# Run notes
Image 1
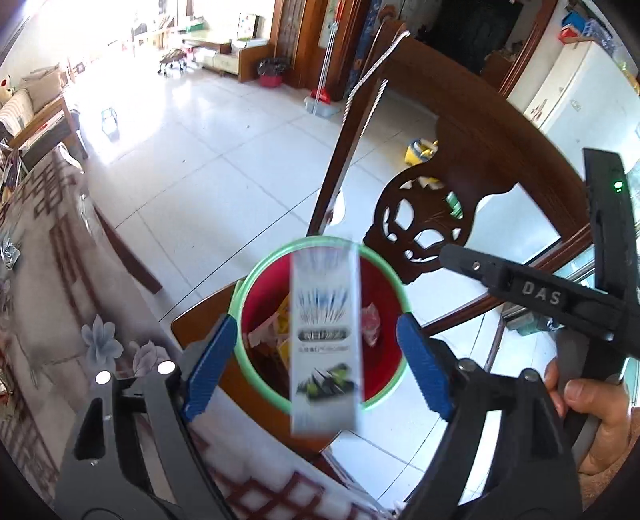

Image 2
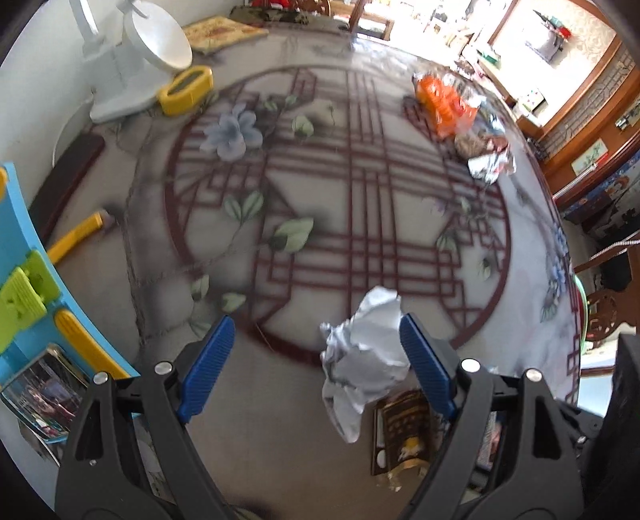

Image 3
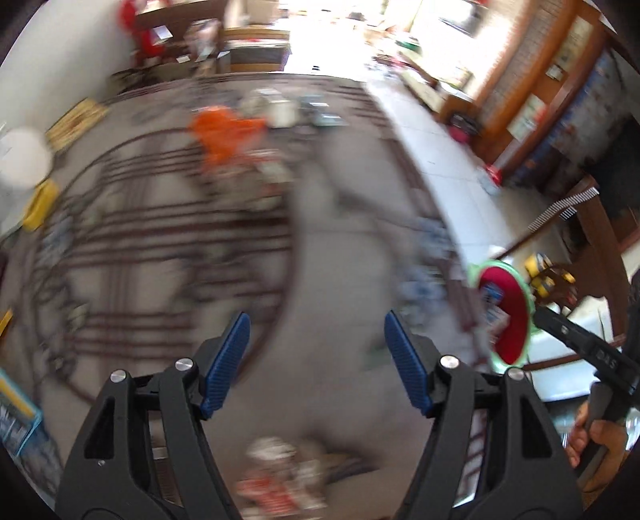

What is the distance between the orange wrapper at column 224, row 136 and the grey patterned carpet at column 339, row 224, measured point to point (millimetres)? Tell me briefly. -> The distance is about 202 mm.
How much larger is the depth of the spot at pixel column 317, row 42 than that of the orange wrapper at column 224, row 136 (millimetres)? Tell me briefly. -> It's 2464 mm deeper.
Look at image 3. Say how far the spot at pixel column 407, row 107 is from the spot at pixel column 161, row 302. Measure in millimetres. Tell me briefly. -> Best guess: 2701 mm.
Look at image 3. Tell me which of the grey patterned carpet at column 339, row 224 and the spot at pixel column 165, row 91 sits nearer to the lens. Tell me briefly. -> The grey patterned carpet at column 339, row 224, I think.
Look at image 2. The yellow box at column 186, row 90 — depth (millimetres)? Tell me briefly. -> About 223 mm from the camera.
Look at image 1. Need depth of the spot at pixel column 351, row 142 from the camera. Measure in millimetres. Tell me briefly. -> Roughly 383 mm from the viewpoint.
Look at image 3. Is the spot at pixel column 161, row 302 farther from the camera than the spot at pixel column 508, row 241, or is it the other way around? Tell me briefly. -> I'd go with the spot at pixel column 508, row 241.
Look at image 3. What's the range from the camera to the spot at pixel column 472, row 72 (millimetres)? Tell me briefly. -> 1739 mm.
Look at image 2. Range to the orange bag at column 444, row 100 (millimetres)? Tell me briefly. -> Roughly 282 mm.
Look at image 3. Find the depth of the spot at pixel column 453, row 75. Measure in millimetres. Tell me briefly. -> Looks like 1993 mm.
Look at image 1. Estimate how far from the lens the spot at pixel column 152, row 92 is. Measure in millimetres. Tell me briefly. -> Maybe 1705 mm.
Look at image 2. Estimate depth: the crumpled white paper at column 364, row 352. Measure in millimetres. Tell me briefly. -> It's roughly 134 mm from the lens.
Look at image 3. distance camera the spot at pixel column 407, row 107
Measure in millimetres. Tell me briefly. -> 2132 mm or so.
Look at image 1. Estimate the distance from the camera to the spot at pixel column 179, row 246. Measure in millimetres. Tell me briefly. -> 1020 mm from the camera.
